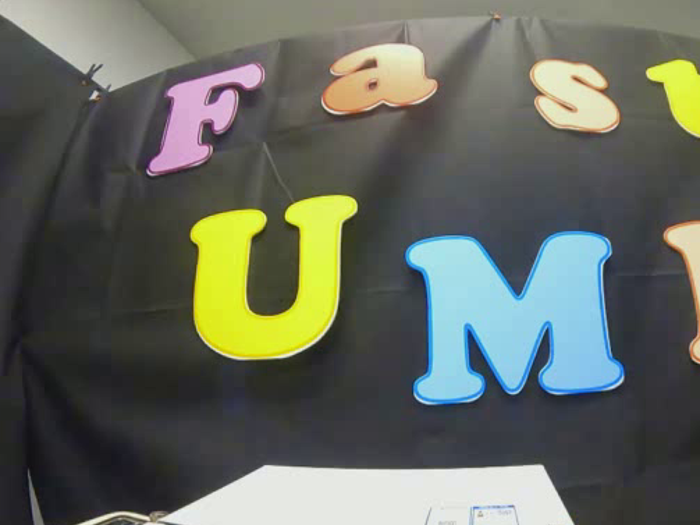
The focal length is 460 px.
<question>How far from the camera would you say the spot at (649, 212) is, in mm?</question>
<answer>664mm.</answer>
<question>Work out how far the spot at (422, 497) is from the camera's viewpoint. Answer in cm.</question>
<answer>40.6cm.</answer>
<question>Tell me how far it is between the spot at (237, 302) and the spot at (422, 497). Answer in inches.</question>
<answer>19.2in.</answer>
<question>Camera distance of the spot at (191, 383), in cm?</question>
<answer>73.4cm.</answer>
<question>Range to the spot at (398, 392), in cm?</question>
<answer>65.3cm.</answer>
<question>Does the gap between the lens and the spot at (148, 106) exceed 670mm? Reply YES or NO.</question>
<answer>YES.</answer>
